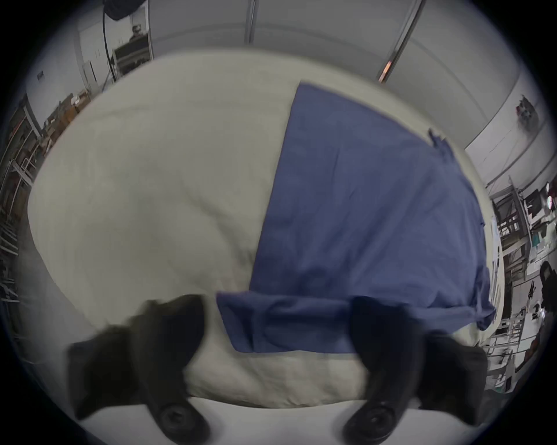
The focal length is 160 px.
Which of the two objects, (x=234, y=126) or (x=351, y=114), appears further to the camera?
(x=351, y=114)

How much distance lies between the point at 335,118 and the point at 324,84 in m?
0.140

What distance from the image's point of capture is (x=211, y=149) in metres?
0.169

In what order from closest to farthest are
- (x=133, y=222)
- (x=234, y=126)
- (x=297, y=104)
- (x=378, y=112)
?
(x=133, y=222)
(x=234, y=126)
(x=297, y=104)
(x=378, y=112)

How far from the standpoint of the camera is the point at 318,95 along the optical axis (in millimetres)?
239

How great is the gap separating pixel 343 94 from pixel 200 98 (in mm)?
279

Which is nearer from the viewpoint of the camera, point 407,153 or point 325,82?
point 407,153

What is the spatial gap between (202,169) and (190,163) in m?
0.018

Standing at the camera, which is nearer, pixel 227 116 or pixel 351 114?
pixel 227 116

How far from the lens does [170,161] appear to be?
6.28 inches

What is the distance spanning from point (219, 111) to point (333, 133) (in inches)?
6.61

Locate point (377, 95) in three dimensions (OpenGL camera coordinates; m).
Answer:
(0.271, 0.351, -0.307)

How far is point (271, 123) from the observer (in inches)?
7.64

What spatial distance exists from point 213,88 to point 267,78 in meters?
0.108

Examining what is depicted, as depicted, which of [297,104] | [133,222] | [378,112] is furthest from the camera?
[378,112]

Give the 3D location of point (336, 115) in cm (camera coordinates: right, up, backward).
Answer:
(9.5, 17.8, -22.4)

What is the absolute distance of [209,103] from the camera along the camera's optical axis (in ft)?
0.643

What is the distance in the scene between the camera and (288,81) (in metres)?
0.246

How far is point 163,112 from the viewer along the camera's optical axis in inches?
7.20

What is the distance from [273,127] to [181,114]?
0.144 meters

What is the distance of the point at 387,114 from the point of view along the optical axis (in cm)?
26.5

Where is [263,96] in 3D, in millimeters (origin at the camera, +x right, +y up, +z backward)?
(-25, 204, -214)

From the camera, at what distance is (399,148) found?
229 mm
